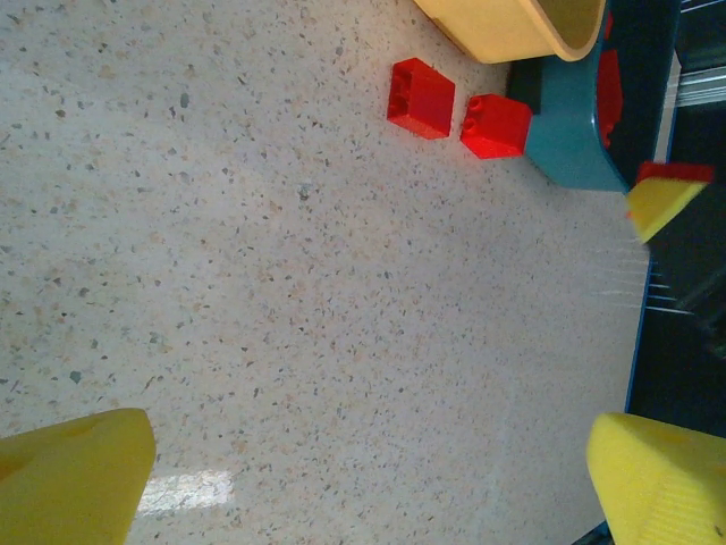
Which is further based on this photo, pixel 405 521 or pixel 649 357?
pixel 649 357

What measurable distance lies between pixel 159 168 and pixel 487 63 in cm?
21.4

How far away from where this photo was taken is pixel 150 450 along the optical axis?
3.71 inches

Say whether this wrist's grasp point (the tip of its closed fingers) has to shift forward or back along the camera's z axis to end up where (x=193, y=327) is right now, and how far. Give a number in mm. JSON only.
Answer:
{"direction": "forward", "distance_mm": 82}

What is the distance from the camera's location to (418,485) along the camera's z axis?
0.295 metres

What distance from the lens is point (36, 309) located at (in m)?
0.138

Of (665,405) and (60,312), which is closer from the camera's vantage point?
(60,312)

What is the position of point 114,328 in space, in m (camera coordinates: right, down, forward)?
(-0.088, 0.020, 0.155)

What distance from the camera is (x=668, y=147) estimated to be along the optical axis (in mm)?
713

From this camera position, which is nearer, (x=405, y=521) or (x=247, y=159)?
(x=247, y=159)

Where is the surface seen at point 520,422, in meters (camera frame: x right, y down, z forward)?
(0.142, 0.137, 0.398)

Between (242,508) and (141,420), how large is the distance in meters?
0.133

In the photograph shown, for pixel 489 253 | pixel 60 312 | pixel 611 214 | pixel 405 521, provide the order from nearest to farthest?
pixel 60 312
pixel 405 521
pixel 489 253
pixel 611 214

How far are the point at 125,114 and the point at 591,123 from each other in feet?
0.862

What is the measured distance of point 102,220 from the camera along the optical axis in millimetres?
149

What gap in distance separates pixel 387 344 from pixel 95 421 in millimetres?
188

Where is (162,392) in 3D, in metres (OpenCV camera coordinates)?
(-0.077, 0.046, 0.169)

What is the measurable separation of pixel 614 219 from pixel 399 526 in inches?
17.22

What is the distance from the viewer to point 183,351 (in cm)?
17.3

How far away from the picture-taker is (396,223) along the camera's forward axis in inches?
9.99

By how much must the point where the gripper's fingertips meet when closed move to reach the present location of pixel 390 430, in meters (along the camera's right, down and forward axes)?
(0.016, 0.063, 0.176)

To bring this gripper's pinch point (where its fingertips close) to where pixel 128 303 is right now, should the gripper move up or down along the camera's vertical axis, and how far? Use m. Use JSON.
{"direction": "up", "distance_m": 0.023}

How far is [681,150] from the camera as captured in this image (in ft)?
2.358

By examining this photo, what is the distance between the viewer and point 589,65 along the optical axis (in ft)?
0.882

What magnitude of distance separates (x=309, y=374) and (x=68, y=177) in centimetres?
13.1

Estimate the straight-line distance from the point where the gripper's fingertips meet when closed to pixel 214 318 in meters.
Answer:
0.109

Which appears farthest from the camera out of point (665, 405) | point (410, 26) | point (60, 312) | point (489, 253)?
point (665, 405)
